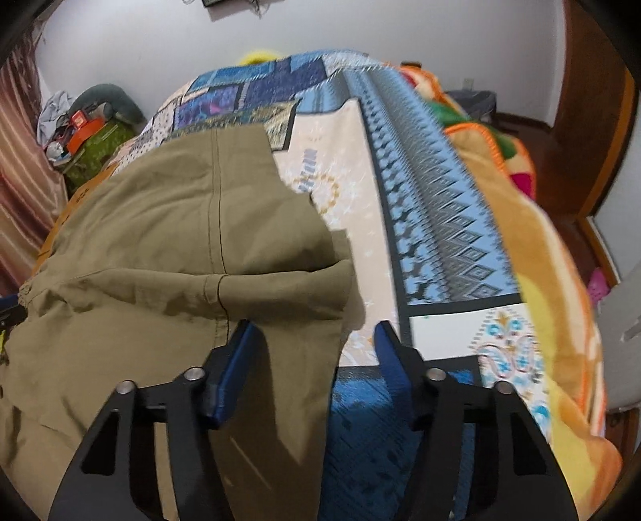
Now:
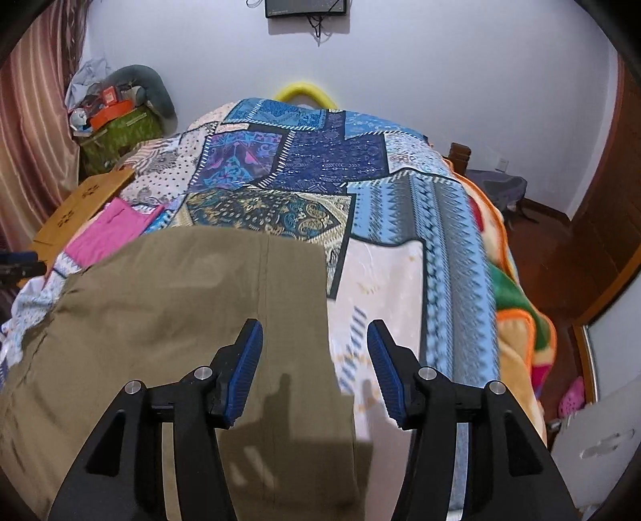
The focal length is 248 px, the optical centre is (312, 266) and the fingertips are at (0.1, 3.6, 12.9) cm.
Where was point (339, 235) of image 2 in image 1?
[286, 114]
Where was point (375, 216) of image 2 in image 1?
[317, 100]
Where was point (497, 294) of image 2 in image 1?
[440, 118]
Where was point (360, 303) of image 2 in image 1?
[309, 147]
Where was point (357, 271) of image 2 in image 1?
[305, 131]
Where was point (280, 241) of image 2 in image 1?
[228, 129]
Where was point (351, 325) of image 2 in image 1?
[303, 159]
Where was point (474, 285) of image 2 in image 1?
[414, 114]
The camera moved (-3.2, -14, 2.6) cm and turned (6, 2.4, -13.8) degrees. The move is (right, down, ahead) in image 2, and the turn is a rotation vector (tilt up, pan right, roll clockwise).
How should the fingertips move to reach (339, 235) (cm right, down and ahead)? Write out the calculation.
In image 1: (286, 114)
Lens distortion: too large to triangulate
Depth by eye ≈ 28.3 cm
Right of the camera = (x - centre x) * depth / focal length = (339 - 312) * 28.3 / 248 = 3.1 cm
Down from the camera = (y - centre y) * depth / focal length = (235 - 266) * 28.3 / 248 = -3.5 cm
Offset = (right, down, depth) - fingertips = (3.1, -3.5, 28.3) - (0.1, 3.6, 12.9) = (3.0, -7.1, 15.4) cm
Would closing now pinch that exact spot? no
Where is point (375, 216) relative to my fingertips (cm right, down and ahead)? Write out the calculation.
In image 1: (317, 100)
Lens distortion: too large to triangulate
Depth by eye ≈ 31.0 cm
Right of the camera ≈ 8.1 cm
Down from the camera ≈ -6.5 cm
Offset = (right, down, depth) - fingertips = (8.1, -6.5, 31.0) - (0.1, 3.6, 12.9) = (8.0, -10.1, 18.1) cm
Would closing now pinch that exact spot? no
